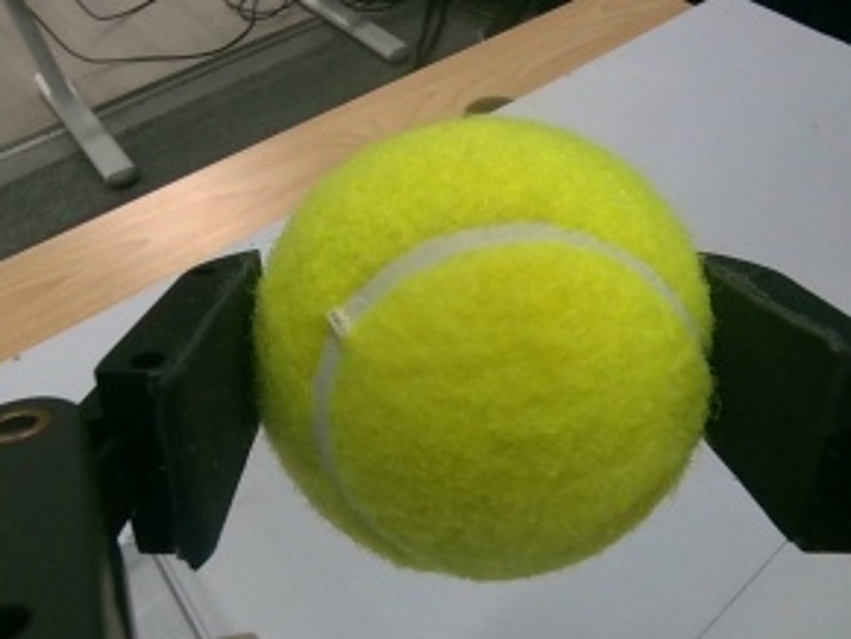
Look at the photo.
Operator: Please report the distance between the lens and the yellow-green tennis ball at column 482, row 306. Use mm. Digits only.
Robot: 79
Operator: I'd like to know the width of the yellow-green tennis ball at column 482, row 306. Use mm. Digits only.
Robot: 65
